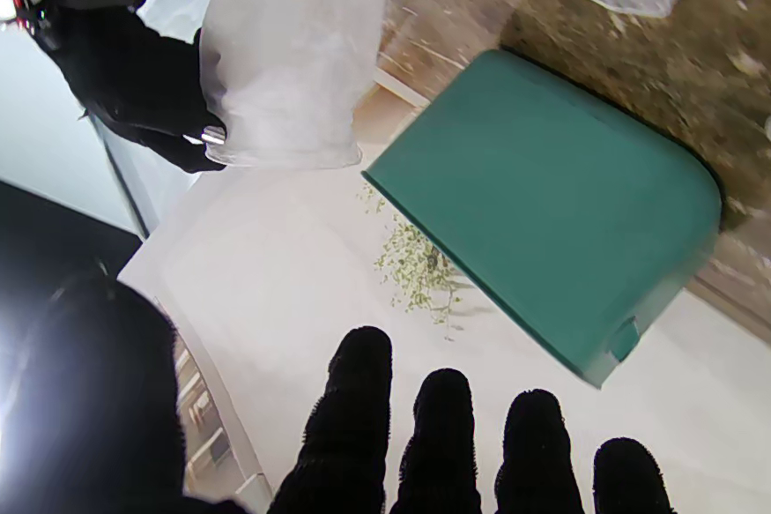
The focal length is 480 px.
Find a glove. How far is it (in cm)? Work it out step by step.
Location: (130, 68)
Endpoints: (108, 128), (160, 35)
Size in the image = sqrt((160 - 108)**2 + (128 - 35)**2) = 107 px
True size ~ 7.4 cm
Distance = focal length * true size / size in the image = 480 * 7.4 / 107 = 33.2 cm
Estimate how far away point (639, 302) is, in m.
0.30
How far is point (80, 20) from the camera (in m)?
0.30
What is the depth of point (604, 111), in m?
0.31
